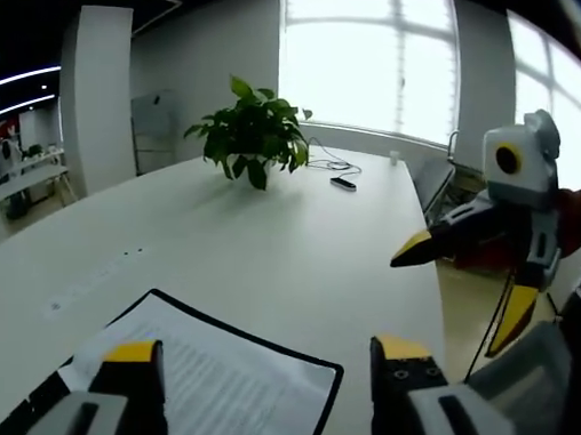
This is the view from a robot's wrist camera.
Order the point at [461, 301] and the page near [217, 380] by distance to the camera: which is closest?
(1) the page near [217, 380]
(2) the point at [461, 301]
1

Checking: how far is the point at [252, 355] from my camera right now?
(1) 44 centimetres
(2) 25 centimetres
2

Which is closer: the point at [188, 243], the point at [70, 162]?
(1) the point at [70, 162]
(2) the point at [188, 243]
2

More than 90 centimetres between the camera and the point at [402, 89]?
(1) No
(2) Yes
2

